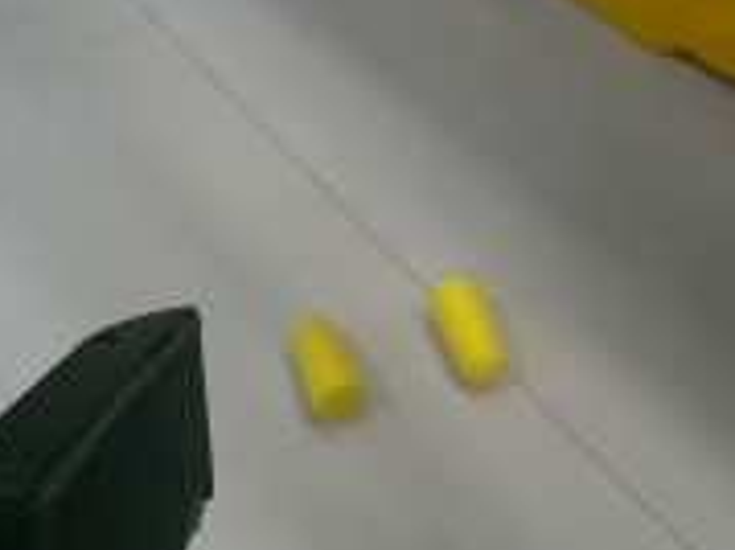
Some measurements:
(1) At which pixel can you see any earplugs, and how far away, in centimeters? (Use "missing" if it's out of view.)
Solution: (466,334), 19.7 cm
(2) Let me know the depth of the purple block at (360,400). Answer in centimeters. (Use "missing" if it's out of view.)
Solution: missing
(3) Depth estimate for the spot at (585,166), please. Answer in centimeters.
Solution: 23.9 cm.
